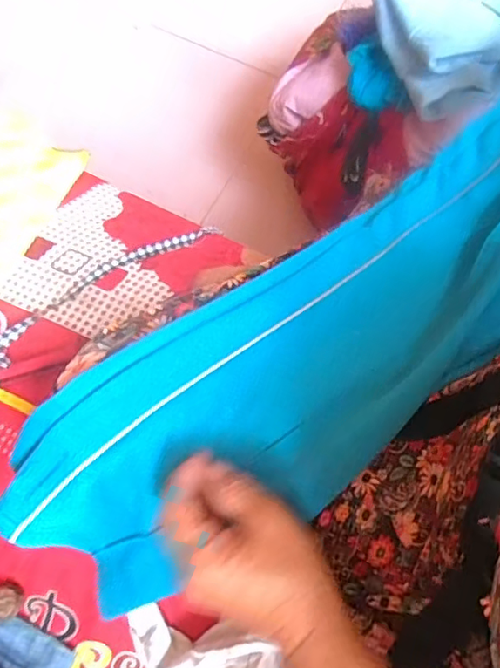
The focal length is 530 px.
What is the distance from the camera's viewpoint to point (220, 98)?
48.68 inches

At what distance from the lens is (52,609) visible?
0.542 m

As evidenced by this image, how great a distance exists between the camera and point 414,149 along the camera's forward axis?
0.719 m

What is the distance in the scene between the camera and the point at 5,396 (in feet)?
1.958

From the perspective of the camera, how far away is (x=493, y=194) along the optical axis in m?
0.469

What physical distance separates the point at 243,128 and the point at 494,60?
0.733 meters

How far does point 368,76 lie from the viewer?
73.5 cm

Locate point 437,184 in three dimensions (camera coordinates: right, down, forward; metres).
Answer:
(0.192, -0.152, 0.497)

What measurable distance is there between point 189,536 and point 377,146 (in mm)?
636

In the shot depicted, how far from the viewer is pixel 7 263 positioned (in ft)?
2.092

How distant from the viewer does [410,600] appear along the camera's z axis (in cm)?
36.8

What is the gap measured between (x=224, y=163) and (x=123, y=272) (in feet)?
2.575

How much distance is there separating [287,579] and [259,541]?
0.027 metres

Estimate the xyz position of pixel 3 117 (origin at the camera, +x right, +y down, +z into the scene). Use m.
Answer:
(-0.275, -0.263, 0.704)

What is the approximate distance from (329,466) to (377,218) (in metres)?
0.240

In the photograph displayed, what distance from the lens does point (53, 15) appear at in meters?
1.463

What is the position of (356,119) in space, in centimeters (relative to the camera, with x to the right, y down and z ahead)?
(17.8, -34.1, 80.5)

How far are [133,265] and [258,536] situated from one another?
14.69 inches
